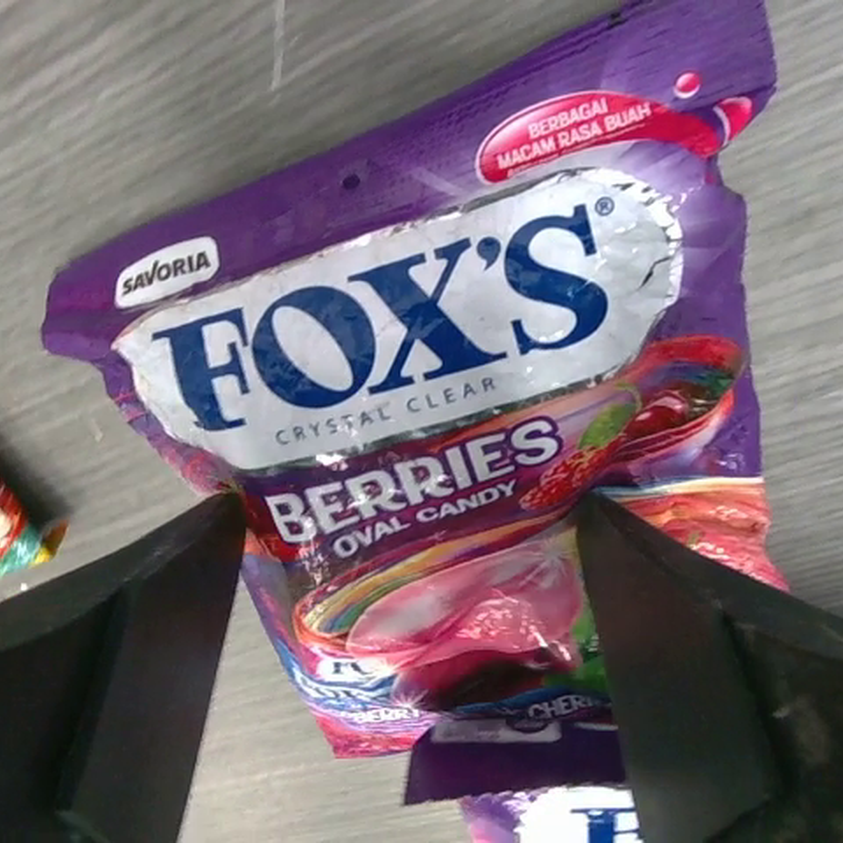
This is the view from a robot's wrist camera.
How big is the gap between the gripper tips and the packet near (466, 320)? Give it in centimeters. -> about 5 cm
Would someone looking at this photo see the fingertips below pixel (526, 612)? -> no
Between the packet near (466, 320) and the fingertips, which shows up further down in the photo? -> the fingertips
